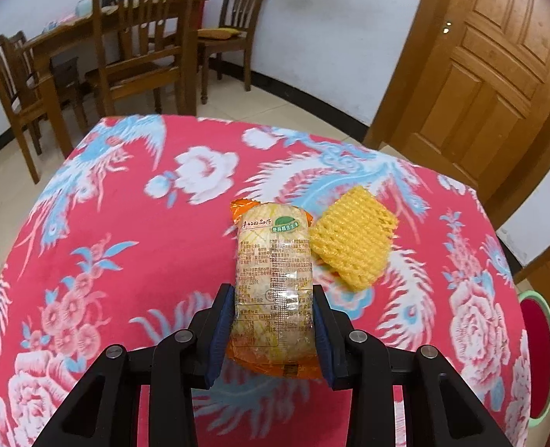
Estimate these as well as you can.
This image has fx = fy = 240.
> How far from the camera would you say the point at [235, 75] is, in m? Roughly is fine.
1.68 metres
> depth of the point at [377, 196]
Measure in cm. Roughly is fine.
23 centimetres
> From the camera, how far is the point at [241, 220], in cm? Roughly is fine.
14 centimetres
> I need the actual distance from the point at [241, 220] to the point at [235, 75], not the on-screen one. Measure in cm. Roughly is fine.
199 centimetres
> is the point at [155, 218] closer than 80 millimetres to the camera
no
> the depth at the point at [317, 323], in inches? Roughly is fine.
4 inches
